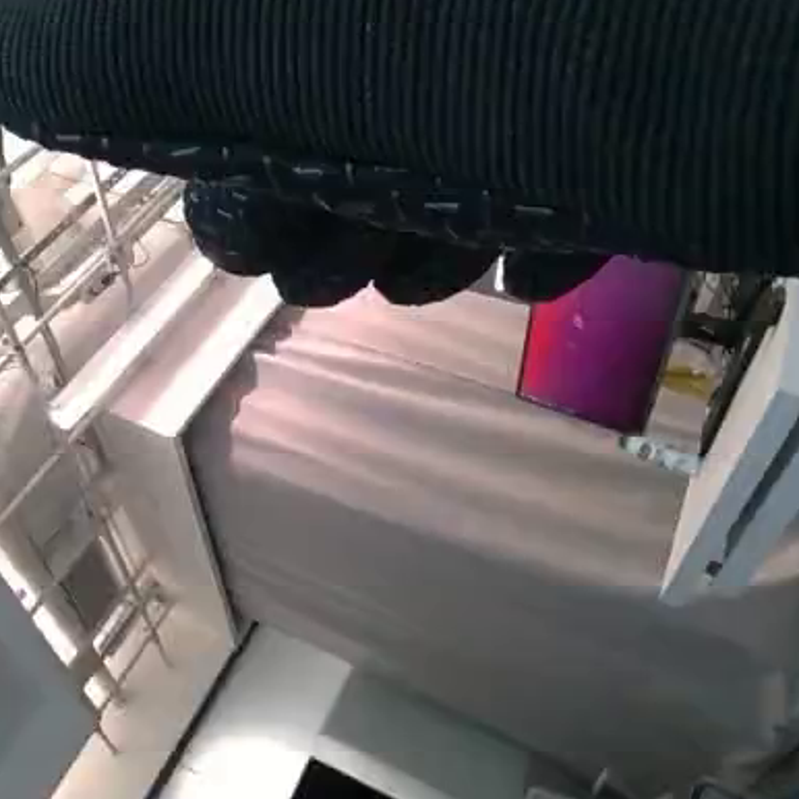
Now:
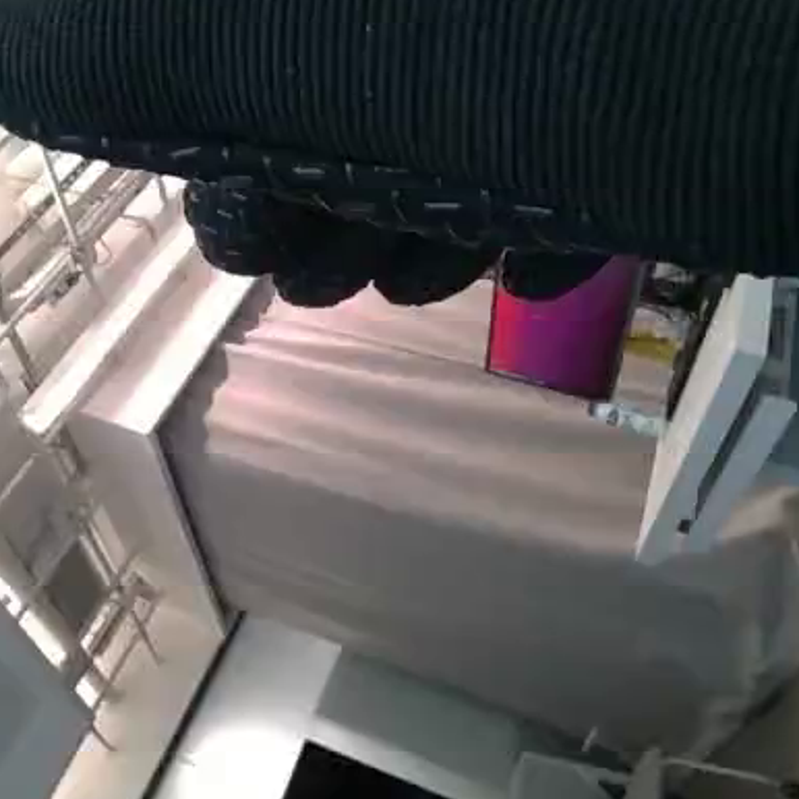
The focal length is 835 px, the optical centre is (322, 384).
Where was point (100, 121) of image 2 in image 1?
on the gripper
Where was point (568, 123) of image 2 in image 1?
on the gripper
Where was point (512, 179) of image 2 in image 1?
on the gripper
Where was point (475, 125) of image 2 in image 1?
on the gripper
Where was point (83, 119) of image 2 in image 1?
on the gripper
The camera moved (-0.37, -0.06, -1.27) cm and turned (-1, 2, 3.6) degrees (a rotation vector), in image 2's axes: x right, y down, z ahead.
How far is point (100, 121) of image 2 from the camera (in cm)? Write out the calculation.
Match in image 1: it moves with the camera, so can't triangulate
Depth ≈ 7.9 cm
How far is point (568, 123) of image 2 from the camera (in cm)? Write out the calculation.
Match in image 1: it moves with the camera, so can't triangulate
Depth ≈ 6.3 cm
